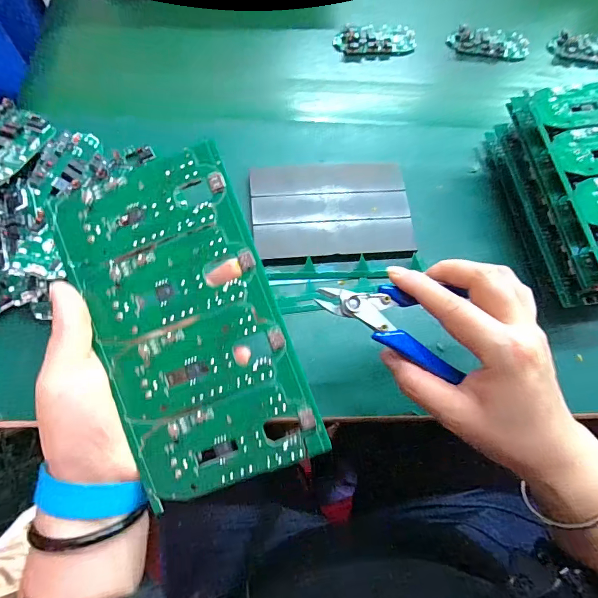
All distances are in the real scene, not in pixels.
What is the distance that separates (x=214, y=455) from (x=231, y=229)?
0.131m

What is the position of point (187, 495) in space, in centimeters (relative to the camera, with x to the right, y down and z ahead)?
(-6.4, 11.3, 21.8)

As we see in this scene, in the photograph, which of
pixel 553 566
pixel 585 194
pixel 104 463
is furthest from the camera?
pixel 585 194

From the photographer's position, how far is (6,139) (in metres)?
0.312

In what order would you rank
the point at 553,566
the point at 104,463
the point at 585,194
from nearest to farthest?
the point at 104,463 < the point at 553,566 < the point at 585,194

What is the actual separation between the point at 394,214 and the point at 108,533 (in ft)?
1.057

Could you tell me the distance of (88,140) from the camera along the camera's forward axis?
338mm

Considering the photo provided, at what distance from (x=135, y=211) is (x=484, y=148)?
0.344 meters

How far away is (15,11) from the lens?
23.65 inches

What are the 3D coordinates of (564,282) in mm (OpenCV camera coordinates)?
(222, -14, 317)

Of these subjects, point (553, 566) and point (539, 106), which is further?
point (539, 106)

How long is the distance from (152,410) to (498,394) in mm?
195

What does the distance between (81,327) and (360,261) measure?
22.6cm

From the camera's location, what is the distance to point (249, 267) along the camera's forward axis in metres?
0.218

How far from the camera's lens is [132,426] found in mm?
219

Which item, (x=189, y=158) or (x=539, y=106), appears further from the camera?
(x=539, y=106)

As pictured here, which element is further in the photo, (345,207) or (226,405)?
(345,207)

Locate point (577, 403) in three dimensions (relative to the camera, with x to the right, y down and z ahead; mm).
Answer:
(746, 279, 1015)

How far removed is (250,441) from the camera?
0.218 metres

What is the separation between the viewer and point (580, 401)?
1.003 m

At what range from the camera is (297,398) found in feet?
0.712

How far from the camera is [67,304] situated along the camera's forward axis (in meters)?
0.209

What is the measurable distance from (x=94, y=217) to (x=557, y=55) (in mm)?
550
